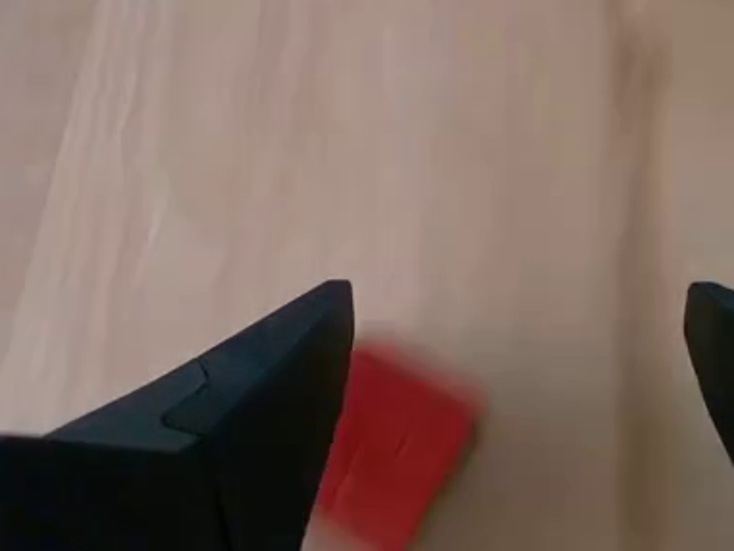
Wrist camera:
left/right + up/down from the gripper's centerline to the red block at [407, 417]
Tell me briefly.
0.8 inches to the left and 1.1 inches down, roughly.
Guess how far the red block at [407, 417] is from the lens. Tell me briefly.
I'd estimate 5.1 inches.
